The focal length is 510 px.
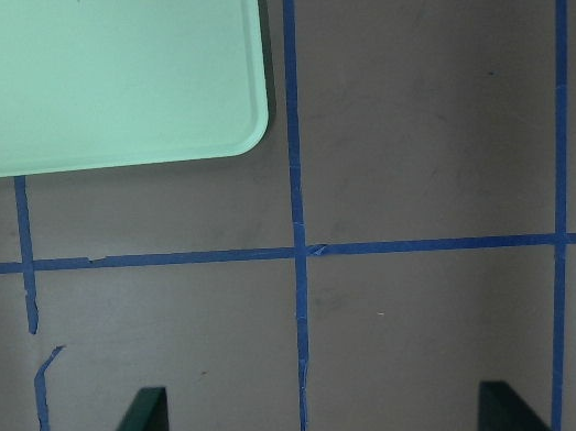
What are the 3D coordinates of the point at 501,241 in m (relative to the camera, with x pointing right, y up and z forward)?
(0.192, -0.023, 0.463)

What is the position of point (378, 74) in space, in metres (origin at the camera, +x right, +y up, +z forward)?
(0.077, 0.121, 0.439)

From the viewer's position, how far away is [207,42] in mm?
428

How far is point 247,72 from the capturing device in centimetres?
43.2

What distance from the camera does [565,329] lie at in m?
0.477

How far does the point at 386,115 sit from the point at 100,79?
24.5 cm

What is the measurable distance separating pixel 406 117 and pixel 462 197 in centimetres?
8.7

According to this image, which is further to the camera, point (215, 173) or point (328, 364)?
point (328, 364)

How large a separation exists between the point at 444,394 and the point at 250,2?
0.392 metres

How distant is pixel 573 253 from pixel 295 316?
0.847ft

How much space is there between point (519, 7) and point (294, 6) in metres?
0.191

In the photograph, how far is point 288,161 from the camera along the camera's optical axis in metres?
0.446

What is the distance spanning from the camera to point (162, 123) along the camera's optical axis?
0.435 metres

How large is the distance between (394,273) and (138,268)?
23.0cm

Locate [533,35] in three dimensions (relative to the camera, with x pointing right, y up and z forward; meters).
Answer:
(0.210, 0.154, 0.438)

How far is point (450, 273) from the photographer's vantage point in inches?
18.33

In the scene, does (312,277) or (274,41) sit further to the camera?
(312,277)

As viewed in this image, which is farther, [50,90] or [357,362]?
[357,362]

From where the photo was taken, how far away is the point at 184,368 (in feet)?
1.542

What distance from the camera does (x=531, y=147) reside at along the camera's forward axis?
452 mm

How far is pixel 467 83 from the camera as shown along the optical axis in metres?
0.442
